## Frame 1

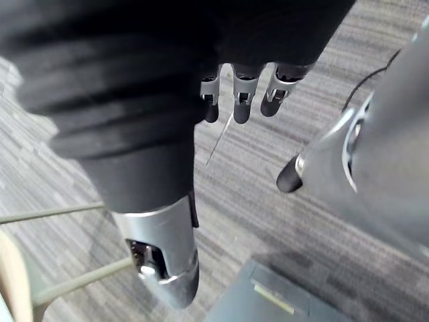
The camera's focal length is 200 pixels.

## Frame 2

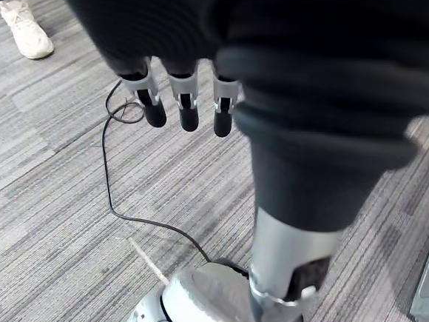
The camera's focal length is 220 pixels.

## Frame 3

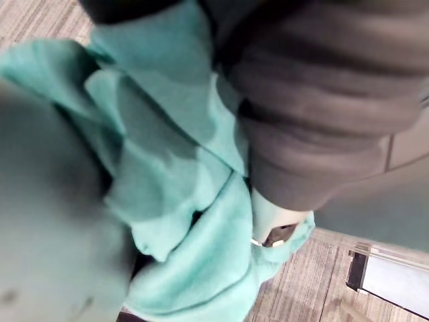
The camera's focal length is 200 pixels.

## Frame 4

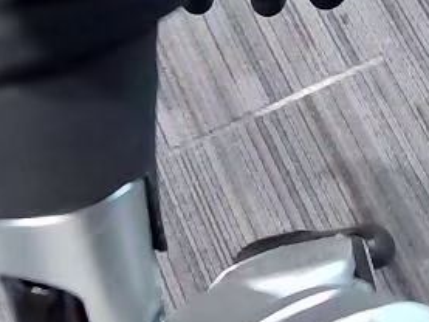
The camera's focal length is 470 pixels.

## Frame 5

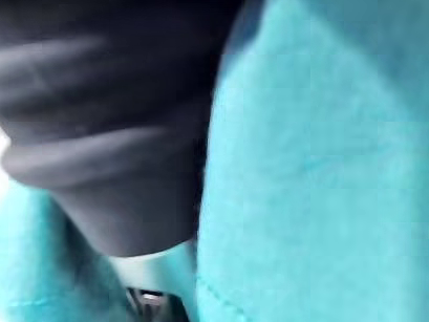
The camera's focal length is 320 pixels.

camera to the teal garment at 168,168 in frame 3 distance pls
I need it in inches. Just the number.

3

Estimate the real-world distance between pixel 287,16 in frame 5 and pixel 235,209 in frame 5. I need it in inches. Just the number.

1

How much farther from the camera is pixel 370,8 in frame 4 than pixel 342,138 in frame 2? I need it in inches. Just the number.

22

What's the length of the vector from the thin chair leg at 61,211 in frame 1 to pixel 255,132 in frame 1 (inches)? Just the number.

28

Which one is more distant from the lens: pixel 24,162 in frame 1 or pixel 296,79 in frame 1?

pixel 24,162 in frame 1

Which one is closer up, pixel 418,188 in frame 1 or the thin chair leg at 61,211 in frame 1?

pixel 418,188 in frame 1

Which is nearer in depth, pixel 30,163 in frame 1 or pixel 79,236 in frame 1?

pixel 79,236 in frame 1

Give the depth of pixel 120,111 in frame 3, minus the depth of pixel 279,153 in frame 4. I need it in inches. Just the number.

-21

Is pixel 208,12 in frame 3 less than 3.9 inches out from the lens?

Yes

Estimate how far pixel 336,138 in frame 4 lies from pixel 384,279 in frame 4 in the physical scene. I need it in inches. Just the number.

7

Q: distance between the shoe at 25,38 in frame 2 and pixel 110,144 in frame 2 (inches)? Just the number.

20

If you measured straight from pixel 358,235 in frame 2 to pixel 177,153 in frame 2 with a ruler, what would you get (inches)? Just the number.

18

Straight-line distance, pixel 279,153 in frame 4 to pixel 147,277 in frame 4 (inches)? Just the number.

21

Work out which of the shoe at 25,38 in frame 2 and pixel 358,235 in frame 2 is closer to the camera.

pixel 358,235 in frame 2

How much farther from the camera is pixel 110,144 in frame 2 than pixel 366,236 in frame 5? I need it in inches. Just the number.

22

